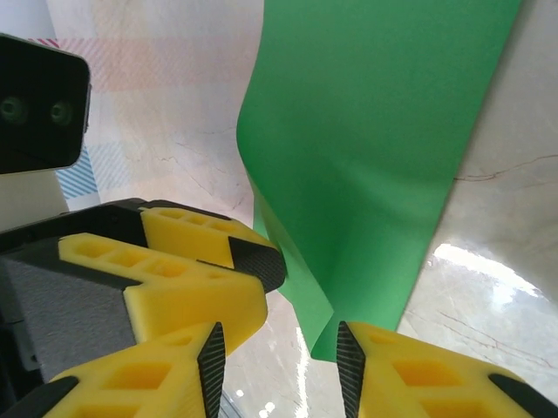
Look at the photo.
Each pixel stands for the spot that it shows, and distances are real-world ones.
Q: How far are the spot at (534, 276) and the spot at (56, 141) from each other? Roughly is fine. Say it as you would aloud.
A: One hundred sixty millimetres.
Q: Please tell me the depth of the spot at (208, 74) as seen from the camera. Roughly is fine. Say it as you would aloud.
A: One hundred ninety-two millimetres.
Q: I'd like the distance from the camera to the spot at (536, 154). Roughly is fine. Say it as you would aloud.
A: Eighty-three millimetres.
Q: How far off is the spot at (514, 41) from whoever took this picture? Roughly is fine. Say it as you would aloud.
A: Eighty millimetres.
